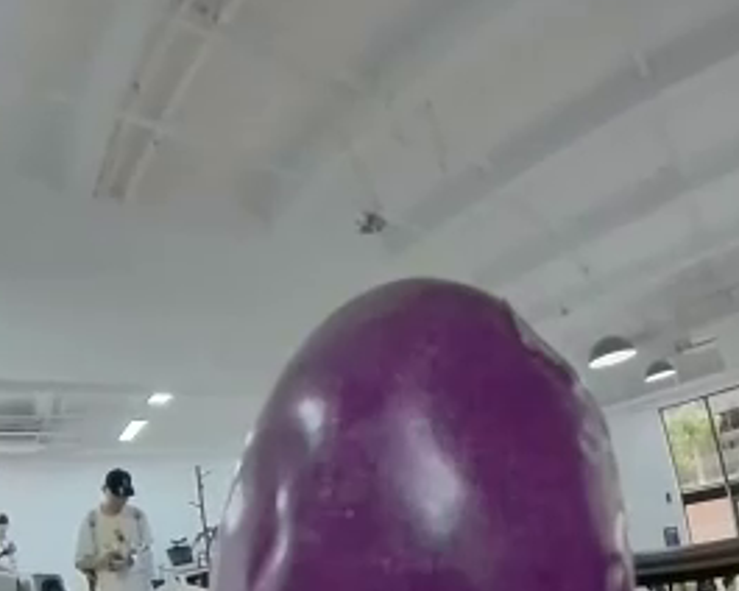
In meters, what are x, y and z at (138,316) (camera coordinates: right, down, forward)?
(-1.496, 0.085, 2.607)

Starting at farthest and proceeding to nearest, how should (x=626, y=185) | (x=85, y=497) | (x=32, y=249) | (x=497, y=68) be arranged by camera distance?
(x=85, y=497)
(x=626, y=185)
(x=497, y=68)
(x=32, y=249)

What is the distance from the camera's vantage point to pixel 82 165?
7.945ft

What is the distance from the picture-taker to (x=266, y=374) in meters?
3.14

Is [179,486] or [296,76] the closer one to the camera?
[296,76]

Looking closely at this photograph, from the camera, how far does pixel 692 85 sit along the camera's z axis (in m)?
2.73

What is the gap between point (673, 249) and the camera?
15.533 ft

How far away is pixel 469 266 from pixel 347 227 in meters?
1.78

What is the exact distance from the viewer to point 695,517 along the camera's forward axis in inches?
221.21

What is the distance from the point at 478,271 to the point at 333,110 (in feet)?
9.51

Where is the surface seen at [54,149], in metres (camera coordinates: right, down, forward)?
(-1.886, -0.961, 2.303)

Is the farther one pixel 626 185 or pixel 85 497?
pixel 85 497

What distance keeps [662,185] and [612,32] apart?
6.733ft

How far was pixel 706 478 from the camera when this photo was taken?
18.912 ft

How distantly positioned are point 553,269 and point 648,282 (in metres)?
1.46

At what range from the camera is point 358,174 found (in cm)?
337.0

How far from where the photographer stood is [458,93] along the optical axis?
9.617ft

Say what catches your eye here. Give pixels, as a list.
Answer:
- purple eggplant (425, 545)
